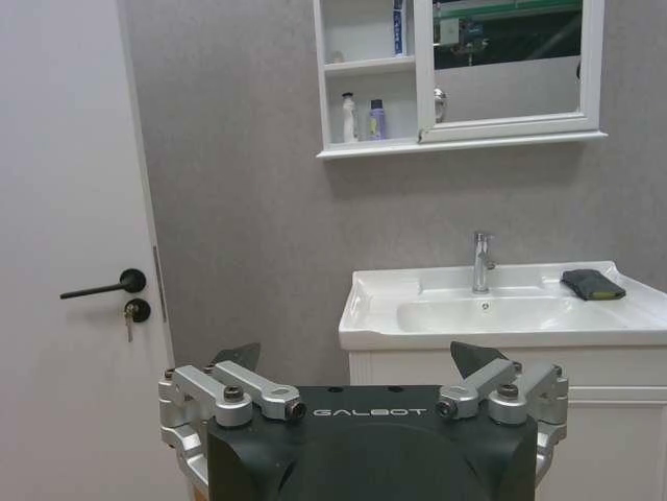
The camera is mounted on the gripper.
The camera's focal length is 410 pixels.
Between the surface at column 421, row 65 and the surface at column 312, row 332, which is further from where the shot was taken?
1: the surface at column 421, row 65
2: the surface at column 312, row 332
2
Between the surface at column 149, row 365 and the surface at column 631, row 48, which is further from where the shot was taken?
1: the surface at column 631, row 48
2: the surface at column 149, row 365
1
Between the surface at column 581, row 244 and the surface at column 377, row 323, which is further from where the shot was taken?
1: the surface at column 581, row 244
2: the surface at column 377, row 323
1
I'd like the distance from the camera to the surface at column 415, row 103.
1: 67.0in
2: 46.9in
2
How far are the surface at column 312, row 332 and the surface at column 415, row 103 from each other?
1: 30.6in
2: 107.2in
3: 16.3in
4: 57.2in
1
